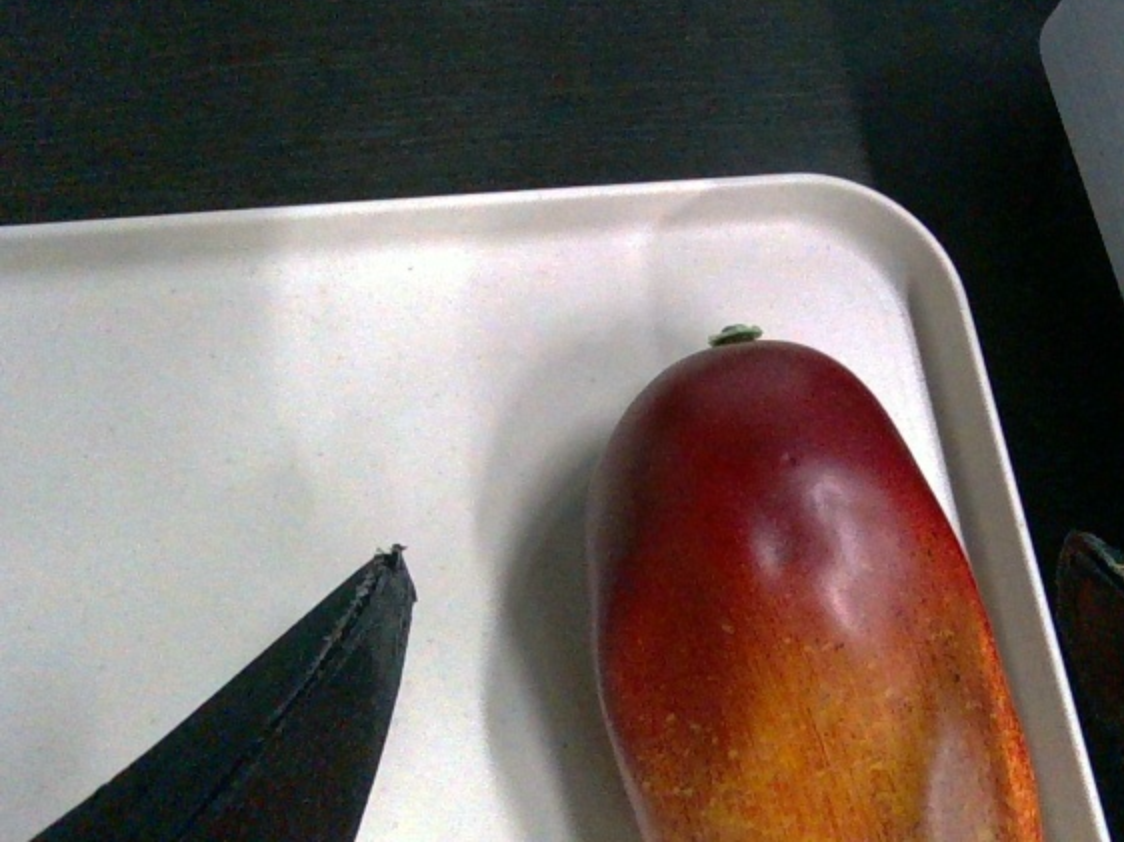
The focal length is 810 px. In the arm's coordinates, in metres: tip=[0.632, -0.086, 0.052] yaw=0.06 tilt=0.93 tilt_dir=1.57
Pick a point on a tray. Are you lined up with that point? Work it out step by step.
Tray: at (255, 401)
Spot straight below the gripper: (723, 566)
Error right in the image ≈ -0.087 m
Error up in the image ≈ 0.042 m
Image right, in the arm's axes = (cos(yaw), sin(yaw)) = (cos(0.06), sin(0.06)) = (0.998, 0.060)
Image up, in the arm's axes = (-sin(yaw), cos(yaw)) = (-0.060, 0.998)
Move = error right × image right + error up × image up = -0.087 × (0.998, 0.060) + 0.042 × (-0.060, 0.998) = (-0.089, 0.037) m
Goal = tip + move = (0.632, -0.086) + (-0.089, 0.037) = (0.543, -0.049) m
Length of the move = √((-0.089)² + 0.037²) = 0.096 m
Lined up (within 0.02 m)? 0.096 ≥ 0.02, so no
